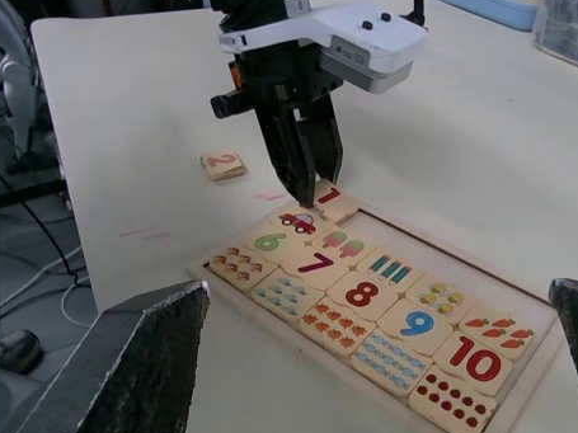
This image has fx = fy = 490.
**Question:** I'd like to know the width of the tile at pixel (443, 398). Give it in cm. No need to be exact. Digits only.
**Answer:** 4

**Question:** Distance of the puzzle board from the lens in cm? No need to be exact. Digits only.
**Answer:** 26

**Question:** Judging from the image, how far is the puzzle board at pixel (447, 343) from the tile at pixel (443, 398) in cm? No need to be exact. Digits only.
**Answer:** 3

